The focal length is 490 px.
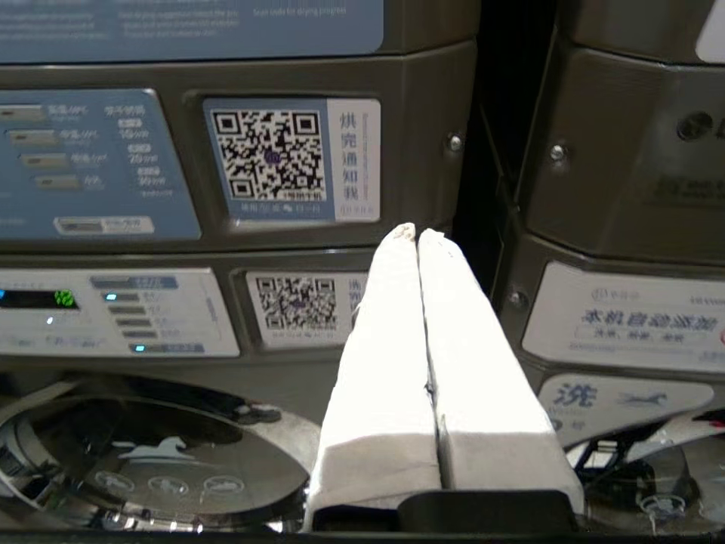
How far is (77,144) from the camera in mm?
286

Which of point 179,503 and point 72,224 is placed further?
point 179,503

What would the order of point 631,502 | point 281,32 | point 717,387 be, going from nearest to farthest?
point 281,32
point 717,387
point 631,502

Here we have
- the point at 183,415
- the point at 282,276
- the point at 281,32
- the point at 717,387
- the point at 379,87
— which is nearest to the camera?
the point at 281,32

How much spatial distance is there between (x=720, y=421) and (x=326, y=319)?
40.8cm

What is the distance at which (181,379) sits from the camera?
0.456 meters

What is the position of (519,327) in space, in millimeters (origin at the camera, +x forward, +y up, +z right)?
(415, -47, 134)

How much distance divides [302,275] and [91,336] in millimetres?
193

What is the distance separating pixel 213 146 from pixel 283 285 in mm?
121

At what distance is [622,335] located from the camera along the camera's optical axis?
1.269 ft

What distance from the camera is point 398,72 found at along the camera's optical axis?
263 millimetres

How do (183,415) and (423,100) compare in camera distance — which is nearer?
(423,100)

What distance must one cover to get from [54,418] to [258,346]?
1.043 ft

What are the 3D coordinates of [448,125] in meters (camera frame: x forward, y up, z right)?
(0.301, 0.090, 0.053)

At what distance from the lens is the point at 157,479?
2.146 feet

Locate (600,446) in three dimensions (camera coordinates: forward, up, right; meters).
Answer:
(0.525, -0.190, 0.259)

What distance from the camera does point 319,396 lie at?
0.483m

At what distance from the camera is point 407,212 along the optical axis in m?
0.332

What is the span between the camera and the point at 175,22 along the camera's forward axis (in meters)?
0.240

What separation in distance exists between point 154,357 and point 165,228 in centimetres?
15.2

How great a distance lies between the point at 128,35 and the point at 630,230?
0.310 metres

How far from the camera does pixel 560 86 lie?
0.283 m

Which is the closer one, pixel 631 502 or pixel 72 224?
pixel 72 224
